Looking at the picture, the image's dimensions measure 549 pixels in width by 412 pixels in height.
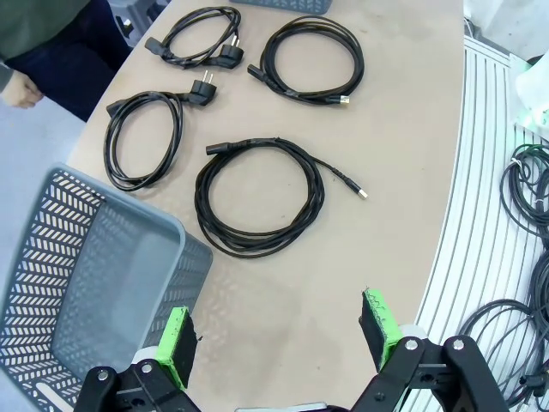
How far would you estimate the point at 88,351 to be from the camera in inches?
14.72

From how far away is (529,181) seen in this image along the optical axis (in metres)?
0.51

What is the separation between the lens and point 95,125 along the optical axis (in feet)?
1.54

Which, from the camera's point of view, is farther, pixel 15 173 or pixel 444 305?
pixel 15 173

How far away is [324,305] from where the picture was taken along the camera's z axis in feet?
1.21

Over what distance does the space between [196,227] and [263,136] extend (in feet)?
0.51

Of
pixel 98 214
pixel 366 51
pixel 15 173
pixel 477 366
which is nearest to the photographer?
pixel 477 366

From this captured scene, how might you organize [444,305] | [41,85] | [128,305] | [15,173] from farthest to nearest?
[15,173]
[41,85]
[444,305]
[128,305]

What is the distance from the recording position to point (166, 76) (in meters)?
0.47

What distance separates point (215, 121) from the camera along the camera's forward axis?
17.45 inches

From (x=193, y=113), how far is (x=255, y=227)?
7.98 inches

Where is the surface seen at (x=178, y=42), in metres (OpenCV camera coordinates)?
(-0.174, -0.306, 0.494)

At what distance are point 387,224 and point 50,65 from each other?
30.97 inches

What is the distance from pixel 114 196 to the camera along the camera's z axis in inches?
11.91

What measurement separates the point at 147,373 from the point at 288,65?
1.542ft

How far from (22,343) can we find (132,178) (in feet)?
1.03

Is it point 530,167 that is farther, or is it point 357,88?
point 530,167

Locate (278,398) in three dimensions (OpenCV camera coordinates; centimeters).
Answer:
(0.6, 24.0, 34.6)

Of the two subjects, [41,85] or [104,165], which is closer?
[104,165]

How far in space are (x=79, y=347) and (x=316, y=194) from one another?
42.0 centimetres

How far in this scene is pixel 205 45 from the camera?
0.48 metres

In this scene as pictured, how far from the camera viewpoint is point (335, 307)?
368mm

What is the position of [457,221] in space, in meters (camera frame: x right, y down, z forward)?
(0.350, 0.023, 0.520)
